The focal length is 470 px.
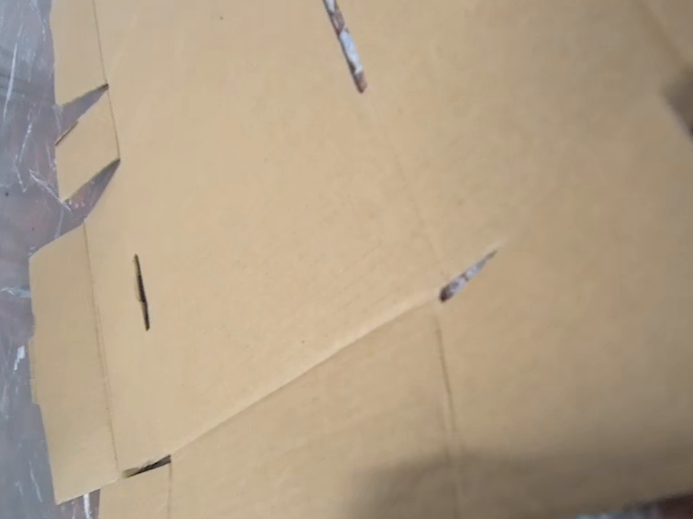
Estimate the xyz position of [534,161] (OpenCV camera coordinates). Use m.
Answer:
(0.035, -0.017, 0.097)

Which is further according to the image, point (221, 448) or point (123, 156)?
point (123, 156)

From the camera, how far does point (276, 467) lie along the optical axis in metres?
0.137

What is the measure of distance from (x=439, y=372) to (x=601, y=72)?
0.060 metres

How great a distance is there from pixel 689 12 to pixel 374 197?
63 mm

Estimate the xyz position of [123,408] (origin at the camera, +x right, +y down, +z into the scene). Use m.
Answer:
(-0.112, 0.070, 0.219)

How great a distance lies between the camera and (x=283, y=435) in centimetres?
13.6

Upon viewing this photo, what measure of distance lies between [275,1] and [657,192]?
0.124 m

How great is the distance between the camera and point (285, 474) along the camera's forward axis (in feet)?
0.438

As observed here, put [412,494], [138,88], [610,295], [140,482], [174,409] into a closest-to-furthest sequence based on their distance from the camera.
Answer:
[610,295]
[412,494]
[174,409]
[140,482]
[138,88]

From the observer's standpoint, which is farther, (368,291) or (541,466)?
(368,291)

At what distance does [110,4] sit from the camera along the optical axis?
26.8 cm

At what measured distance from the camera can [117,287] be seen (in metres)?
0.234

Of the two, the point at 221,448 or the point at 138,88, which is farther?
the point at 138,88

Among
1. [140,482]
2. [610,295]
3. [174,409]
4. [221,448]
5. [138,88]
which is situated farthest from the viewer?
[138,88]

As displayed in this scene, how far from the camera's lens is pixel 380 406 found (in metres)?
0.115

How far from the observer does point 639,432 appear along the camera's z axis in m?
0.082

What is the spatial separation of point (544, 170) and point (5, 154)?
1.942ft

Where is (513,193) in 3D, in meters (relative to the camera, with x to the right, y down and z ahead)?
(0.032, -0.011, 0.099)

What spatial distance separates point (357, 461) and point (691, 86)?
96mm

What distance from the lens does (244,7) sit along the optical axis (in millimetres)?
171

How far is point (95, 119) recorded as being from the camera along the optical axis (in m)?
0.277
